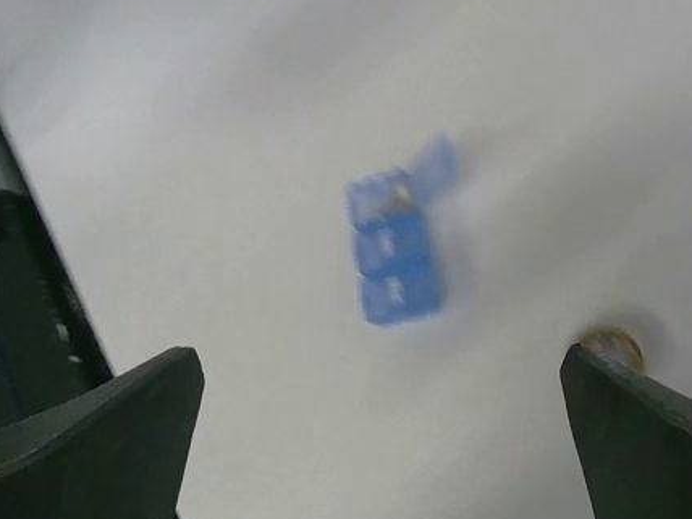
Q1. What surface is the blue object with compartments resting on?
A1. It is resting on a plain white surface.

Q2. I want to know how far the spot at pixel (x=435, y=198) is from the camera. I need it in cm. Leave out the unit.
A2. 37.6

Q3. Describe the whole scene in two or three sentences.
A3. A small blue container with three compartments and one raised lid sits on a white surface, seen from above. A small round object with a gold-brown rim lies near the right side, partly hidden by one of the two dark gripper fingers. A dark area with a black edge shows along the left side of the view.

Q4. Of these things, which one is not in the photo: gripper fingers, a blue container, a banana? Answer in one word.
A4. Banana

